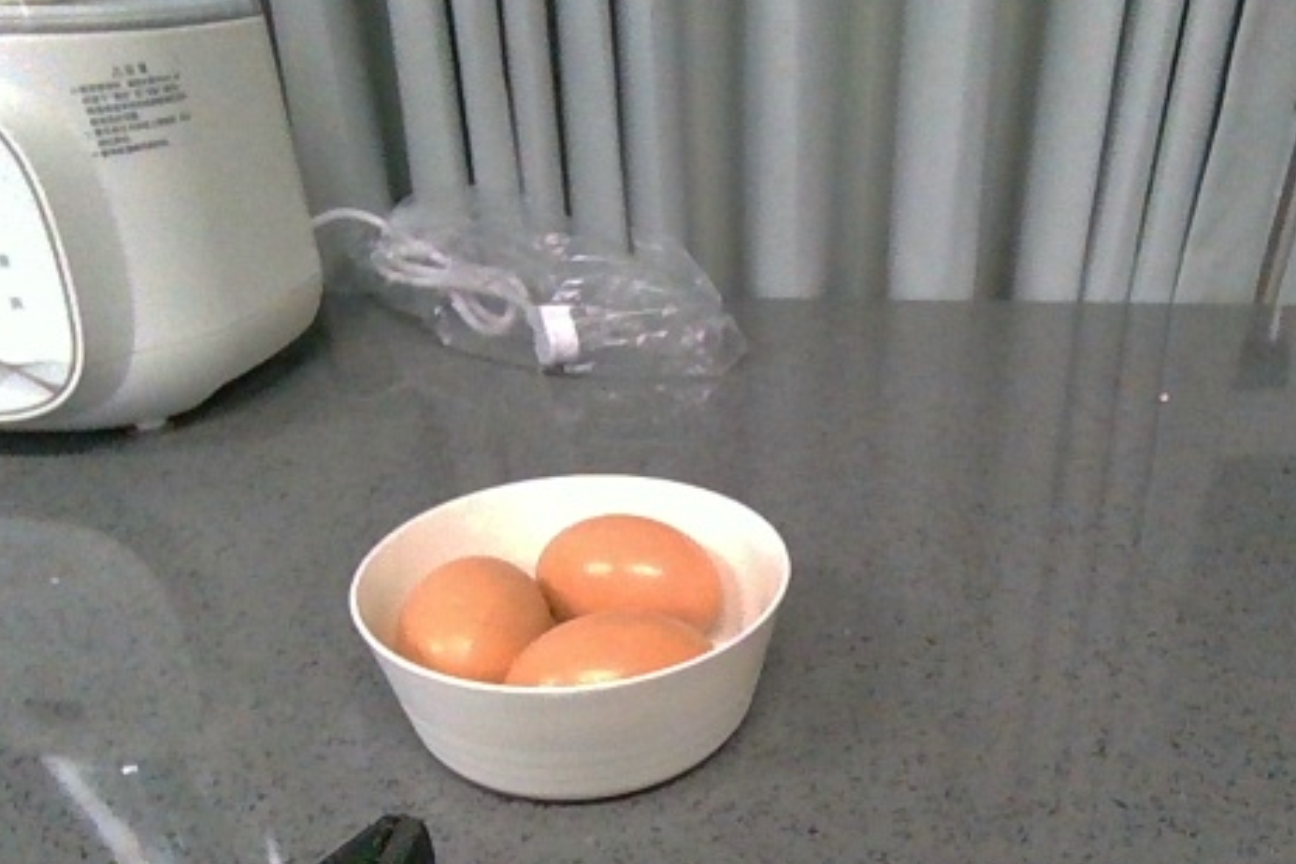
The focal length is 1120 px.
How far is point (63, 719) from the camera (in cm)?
32.6
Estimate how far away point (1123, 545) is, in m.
0.425
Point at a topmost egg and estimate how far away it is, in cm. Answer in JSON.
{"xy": [629, 570], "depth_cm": 32.9}
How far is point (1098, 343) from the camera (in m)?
0.638
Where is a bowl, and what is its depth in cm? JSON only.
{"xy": [565, 730], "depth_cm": 27.0}
